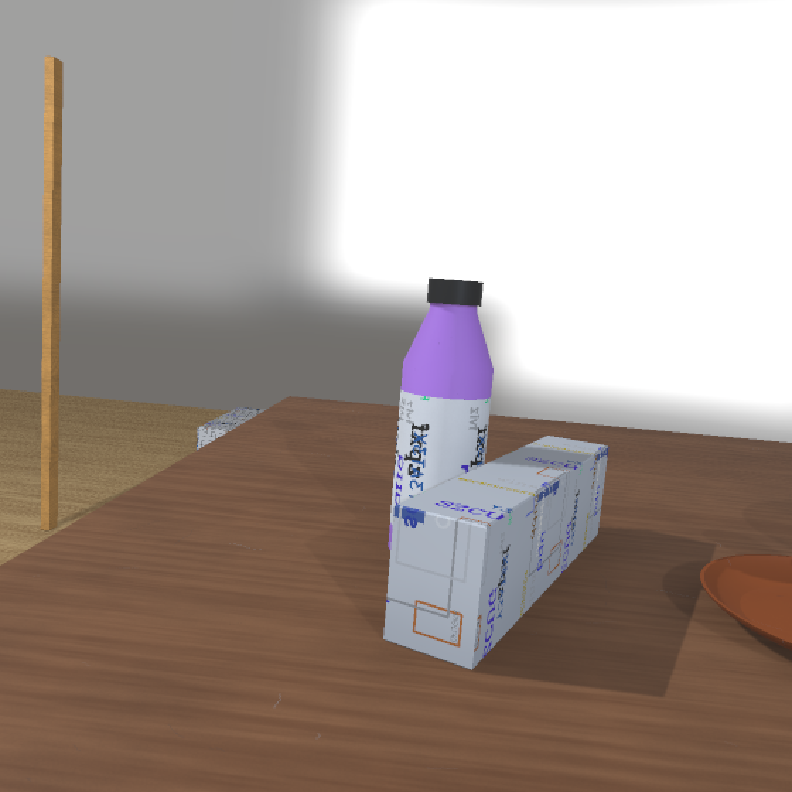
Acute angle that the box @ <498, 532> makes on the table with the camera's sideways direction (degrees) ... 61°
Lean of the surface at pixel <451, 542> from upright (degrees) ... 0°
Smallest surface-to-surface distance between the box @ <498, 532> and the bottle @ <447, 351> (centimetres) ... 0.7 centimeters
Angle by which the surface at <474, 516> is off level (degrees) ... 2°
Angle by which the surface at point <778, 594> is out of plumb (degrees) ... 90°
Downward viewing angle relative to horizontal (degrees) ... 8°
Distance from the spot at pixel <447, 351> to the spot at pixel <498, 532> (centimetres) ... 11.9 centimeters
